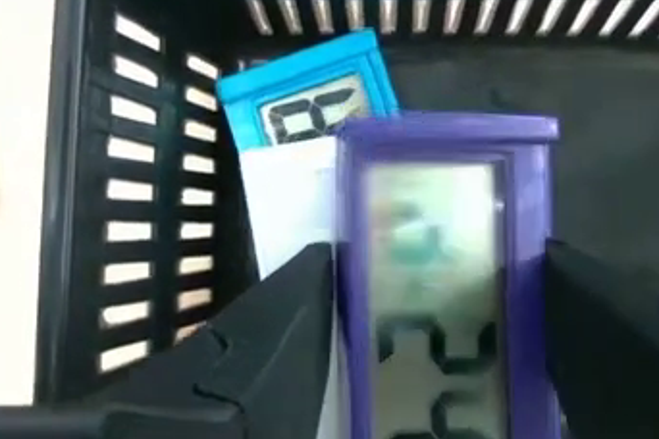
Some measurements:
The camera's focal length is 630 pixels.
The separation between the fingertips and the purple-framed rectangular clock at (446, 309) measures 9 mm.
